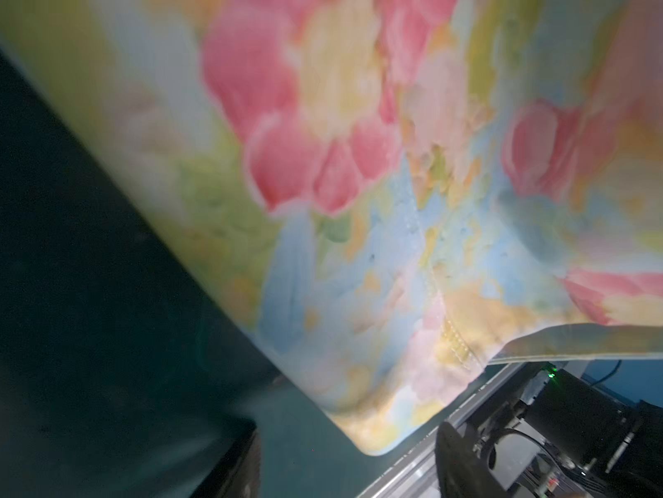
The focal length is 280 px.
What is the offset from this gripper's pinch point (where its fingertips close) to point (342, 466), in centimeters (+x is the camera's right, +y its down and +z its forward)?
(-0.1, 4.9, 4.3)

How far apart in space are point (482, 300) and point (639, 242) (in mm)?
48

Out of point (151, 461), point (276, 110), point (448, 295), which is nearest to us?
point (276, 110)

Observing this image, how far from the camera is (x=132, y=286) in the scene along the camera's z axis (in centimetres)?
5.9

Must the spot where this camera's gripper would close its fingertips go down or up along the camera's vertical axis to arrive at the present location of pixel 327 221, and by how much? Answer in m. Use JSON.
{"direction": "up", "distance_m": 0.059}

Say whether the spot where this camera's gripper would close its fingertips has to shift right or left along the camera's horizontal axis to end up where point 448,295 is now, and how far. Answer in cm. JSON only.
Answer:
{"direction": "right", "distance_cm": 3.6}

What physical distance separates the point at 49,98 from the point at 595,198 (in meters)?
0.11

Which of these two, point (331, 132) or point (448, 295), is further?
point (448, 295)

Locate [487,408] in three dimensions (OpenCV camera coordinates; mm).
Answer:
(139, 132, 234)

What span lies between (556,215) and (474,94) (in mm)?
41

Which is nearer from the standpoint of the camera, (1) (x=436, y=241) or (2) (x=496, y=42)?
(2) (x=496, y=42)

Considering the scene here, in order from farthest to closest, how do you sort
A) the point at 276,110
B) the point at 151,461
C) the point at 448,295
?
the point at 448,295, the point at 151,461, the point at 276,110

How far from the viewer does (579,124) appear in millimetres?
64

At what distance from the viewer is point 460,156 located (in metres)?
0.07

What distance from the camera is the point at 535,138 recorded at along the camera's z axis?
7.1 centimetres

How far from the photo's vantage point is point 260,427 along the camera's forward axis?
9.4cm

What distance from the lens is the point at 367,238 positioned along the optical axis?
72 mm

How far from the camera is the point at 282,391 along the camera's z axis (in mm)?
93

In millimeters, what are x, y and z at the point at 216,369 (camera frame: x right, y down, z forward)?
(-31, 31, 77)

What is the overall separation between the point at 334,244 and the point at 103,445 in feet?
0.23

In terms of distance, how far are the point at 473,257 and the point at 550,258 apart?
2.4cm

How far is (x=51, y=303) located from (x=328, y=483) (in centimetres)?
13.8

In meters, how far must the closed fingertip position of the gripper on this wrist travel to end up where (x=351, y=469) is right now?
0.07

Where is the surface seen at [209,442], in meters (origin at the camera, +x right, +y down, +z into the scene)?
(-0.037, 0.055, 0.085)

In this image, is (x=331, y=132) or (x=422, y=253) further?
(x=422, y=253)

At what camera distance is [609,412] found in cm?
21.7

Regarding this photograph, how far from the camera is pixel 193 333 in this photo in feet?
0.23
